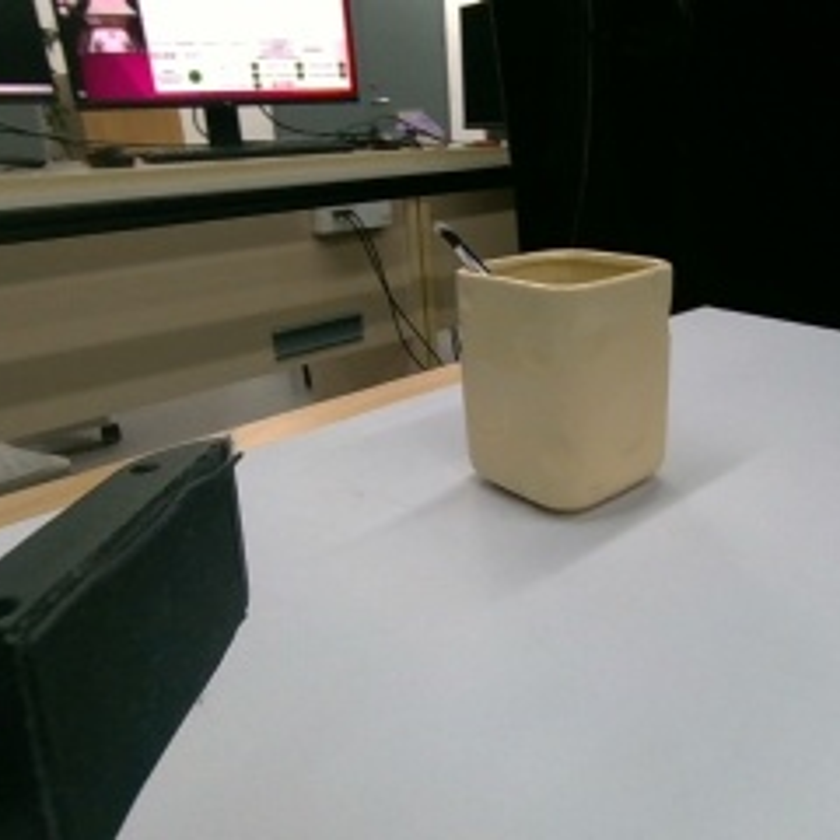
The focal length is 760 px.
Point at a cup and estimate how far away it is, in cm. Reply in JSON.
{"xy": [565, 372], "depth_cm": 32.6}
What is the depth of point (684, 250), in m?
1.291
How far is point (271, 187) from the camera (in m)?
1.189
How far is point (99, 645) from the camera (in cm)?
6.3
